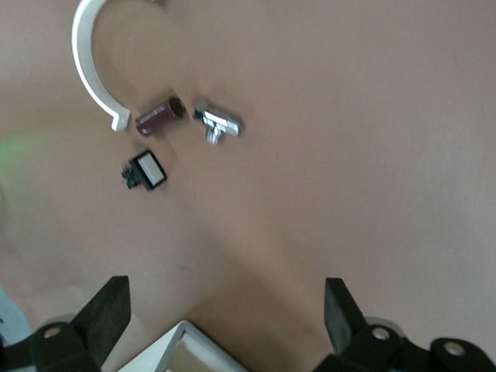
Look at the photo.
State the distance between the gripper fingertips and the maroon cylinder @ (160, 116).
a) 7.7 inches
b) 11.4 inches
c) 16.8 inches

b

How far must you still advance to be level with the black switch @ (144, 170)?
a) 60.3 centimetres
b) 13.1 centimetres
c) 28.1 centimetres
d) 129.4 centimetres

c

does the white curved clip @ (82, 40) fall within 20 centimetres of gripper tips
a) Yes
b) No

b

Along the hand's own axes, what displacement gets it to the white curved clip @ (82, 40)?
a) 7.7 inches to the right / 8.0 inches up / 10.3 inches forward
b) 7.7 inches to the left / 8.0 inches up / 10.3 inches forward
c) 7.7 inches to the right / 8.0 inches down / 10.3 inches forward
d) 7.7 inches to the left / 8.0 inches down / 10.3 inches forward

b

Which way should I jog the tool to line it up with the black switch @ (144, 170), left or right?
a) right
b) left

b

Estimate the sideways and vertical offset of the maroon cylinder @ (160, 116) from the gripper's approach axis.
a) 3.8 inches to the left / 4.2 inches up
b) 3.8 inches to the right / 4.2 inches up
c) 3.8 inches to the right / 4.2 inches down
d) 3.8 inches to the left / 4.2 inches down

a

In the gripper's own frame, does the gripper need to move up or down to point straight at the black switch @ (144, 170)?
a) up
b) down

a

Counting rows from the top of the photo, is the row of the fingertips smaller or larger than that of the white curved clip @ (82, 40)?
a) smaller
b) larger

b

